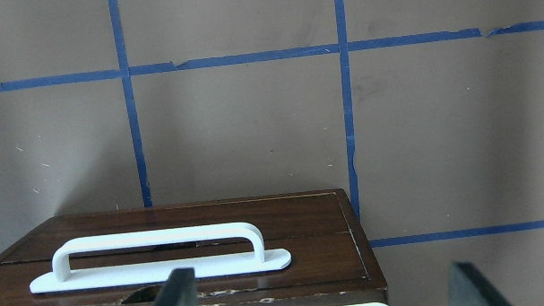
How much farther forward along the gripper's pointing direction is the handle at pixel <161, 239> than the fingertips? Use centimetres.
16.1 centimetres
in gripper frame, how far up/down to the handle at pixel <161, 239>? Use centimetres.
Down 4.9 centimetres
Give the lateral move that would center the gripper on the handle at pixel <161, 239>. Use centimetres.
Left 11.2 centimetres
